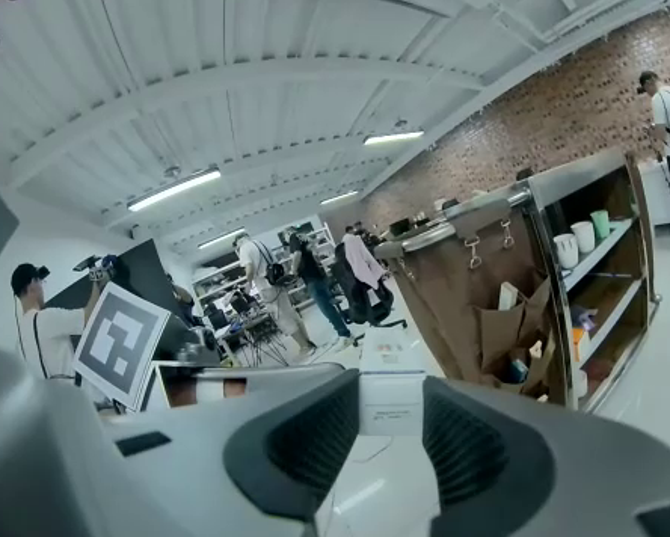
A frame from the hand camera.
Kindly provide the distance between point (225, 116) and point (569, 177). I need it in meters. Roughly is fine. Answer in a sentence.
A string stretched from point (225, 116) to point (569, 177) would measure 3.0 metres.
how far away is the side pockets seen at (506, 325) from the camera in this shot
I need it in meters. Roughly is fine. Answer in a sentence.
Seen from the camera, the side pockets seen at (506, 325) lies at a depth of 0.4 metres.
